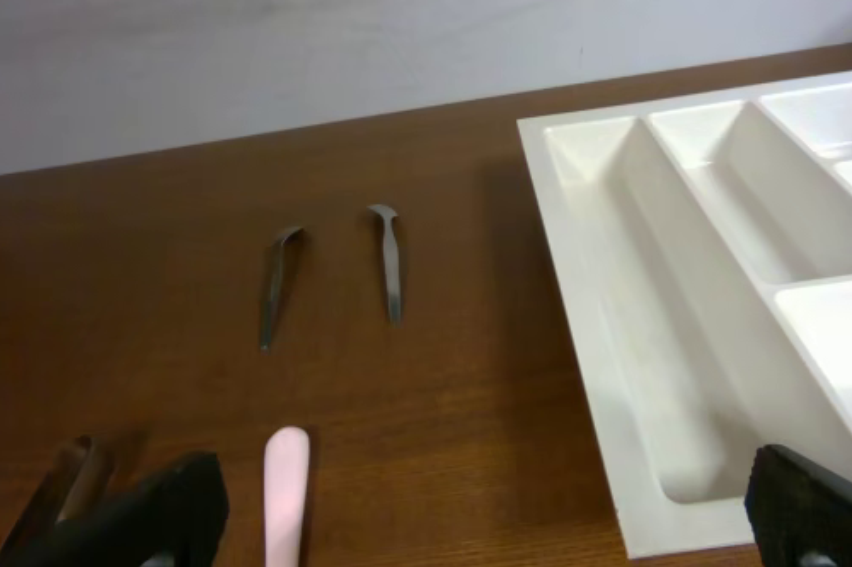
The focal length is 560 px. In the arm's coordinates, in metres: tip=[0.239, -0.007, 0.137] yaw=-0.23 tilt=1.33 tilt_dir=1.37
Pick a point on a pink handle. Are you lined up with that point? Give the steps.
Pink handle: at (287, 448)
Where the gripper would land if it went straight down: below the image
Offset right in the image ≈ -0.118 m
Offset up in the image ≈ 0.105 m
Image right, in the arm's axes = (cos(yaw), sin(yaw)) = (cos(-0.23), sin(-0.23)) = (0.974, -0.228)
Image up, in the arm's axes = (-sin(yaw), cos(yaw)) = (0.228, 0.974)
Move = offset right * image right + offset up * image up = -0.118 * (0.974, -0.228) + 0.105 * (0.228, 0.974) = (-0.091, 0.129) m
New position = tip + move = (0.239, -0.007) + (-0.091, 0.129) = (0.148, 0.122) m
Length of the move = sqrt((-0.091)^2 + 0.129^2) = 0.158 m
Lined up (within 0.02 m)? 0.158 >= 0.02, so no
